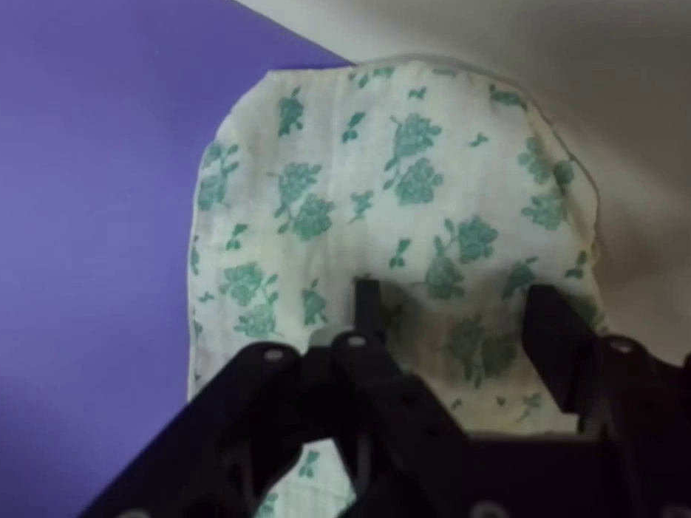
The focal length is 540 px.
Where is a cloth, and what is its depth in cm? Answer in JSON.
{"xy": [389, 173], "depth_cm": 16.6}
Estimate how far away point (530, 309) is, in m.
0.163
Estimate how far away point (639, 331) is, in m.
0.205
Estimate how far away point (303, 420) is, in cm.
11.7
